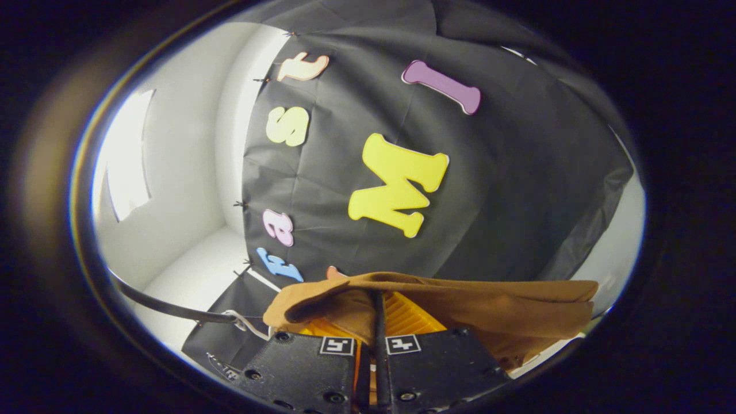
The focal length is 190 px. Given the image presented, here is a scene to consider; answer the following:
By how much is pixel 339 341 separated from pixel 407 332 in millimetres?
37

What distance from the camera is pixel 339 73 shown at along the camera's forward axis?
50.5 cm

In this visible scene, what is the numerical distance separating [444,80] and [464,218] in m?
0.554

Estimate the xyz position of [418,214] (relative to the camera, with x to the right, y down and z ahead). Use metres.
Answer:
(0.172, 0.012, 0.623)

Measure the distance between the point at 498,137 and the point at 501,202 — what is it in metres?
0.257

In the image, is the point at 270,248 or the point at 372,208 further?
the point at 270,248

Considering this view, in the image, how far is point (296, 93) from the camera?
587 millimetres

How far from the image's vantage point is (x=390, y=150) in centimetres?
57.6

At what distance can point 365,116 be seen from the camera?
0.557 m

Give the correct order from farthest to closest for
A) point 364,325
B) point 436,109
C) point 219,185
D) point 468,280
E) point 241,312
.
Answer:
point 219,185 → point 241,312 → point 468,280 → point 436,109 → point 364,325

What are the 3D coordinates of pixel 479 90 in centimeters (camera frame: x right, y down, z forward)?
(37.1, -46.2, 40.0)

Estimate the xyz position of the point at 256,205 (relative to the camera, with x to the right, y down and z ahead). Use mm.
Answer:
(-587, -36, 830)

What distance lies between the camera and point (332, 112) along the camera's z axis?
583 mm

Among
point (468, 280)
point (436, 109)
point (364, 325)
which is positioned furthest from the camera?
point (468, 280)

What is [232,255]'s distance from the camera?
1.479 meters

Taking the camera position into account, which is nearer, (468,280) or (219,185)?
(468,280)

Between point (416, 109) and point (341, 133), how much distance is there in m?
0.279

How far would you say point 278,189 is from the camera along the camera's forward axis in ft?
2.491

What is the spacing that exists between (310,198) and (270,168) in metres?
0.277

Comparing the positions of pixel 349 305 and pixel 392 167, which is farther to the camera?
pixel 392 167

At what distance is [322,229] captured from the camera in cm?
74.5

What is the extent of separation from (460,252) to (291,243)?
0.746 meters

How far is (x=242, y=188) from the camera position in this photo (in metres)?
0.840
